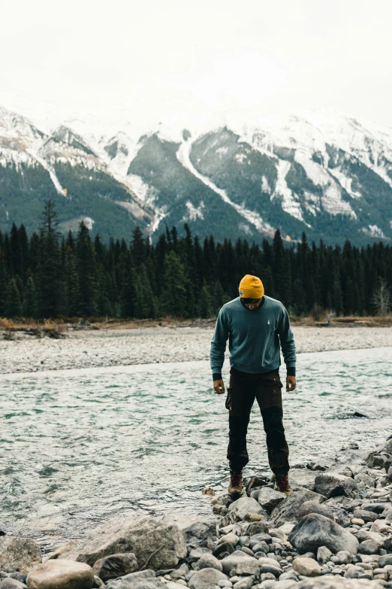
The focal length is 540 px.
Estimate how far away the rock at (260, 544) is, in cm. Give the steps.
Opposite edges: (249, 541), (271, 541)
Actual size: about 22.0 cm
Size in the image = 271 - 249 = 22 px
Distance from the camera = focal length * actual size / size in the image = 540 * 22.0 / 22 = 540.0 cm
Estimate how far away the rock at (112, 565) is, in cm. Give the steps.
Opposite edges: (94, 573), (136, 558)
Actual size: about 39.3 cm
Size in the image = sqrt((136 - 94)^2 + (573 - 558)^2) = 45 px
Distance from the camera = focal length * actual size / size in the image = 540 * 39.3 / 45 = 471.6 cm
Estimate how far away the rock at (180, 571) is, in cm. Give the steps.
Opposite edges: (170, 577), (188, 565)
Actual size: about 18.8 cm
Size in the image = sqrt((188 - 170)^2 + (577 - 565)^2) = 22 px
Distance from the camera = focal length * actual size / size in the image = 540 * 18.8 / 22 = 461.5 cm
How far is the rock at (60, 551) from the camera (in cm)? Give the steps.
Opposite edges: (46, 560), (72, 540)
Actual size: about 32.7 cm
Size in the image = sqrt((72 - 46)^2 + (560 - 540)^2) = 33 px
Distance from the camera = focal length * actual size / size in the image = 540 * 32.7 / 33 = 535.1 cm
